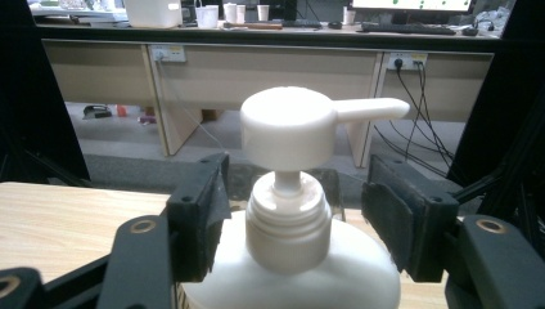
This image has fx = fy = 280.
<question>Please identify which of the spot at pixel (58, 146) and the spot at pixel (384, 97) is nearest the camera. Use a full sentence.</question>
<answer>Of the spot at pixel (384, 97) and the spot at pixel (58, 146), the one nearer the lens is the spot at pixel (58, 146).</answer>
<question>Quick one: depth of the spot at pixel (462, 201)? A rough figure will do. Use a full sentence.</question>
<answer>The depth at the spot at pixel (462, 201) is 1.1 m.</answer>
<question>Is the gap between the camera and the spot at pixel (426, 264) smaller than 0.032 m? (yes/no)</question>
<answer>No.</answer>
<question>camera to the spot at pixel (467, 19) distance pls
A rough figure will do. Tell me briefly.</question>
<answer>The depth of the spot at pixel (467, 19) is 1.5 m.</answer>
